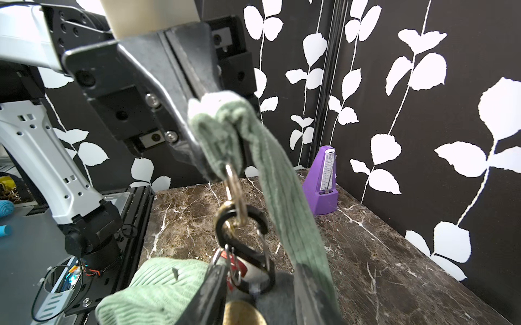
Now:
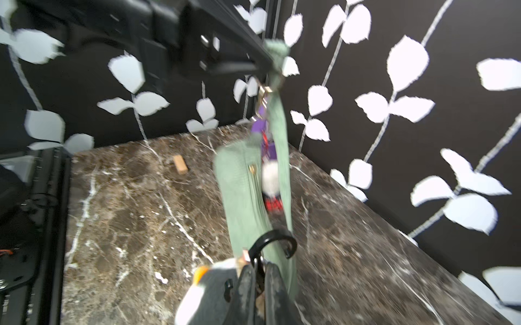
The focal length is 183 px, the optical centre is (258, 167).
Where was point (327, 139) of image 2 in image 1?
[397, 192]
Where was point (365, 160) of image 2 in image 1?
[458, 224]
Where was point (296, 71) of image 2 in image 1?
[355, 119]
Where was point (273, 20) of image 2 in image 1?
[330, 76]
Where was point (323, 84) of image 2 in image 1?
[389, 133]
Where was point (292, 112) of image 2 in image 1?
[352, 161]
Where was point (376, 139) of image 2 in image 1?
[474, 198]
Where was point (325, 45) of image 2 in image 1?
[388, 94]
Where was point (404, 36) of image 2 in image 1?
[502, 79]
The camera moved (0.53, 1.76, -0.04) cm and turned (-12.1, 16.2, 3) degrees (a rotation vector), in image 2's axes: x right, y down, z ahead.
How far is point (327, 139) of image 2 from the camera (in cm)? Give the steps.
In image 1: (397, 192)
Lens distortion: small
With the camera's turn undone = (397, 192) rotated by (12.1, -16.2, -3) degrees = (328, 147)
Parallax in y = 147 - 139 = 8 px, too small to triangulate
Estimated depth ~ 63.1 cm
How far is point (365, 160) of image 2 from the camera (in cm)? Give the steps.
In image 1: (458, 224)
Lens distortion: small
With the camera's turn undone = (458, 224) rotated by (12.1, -16.2, -3) degrees = (367, 169)
Parallax in y = 169 - 160 = 9 px, too small to triangulate
Estimated depth ~ 54.3 cm
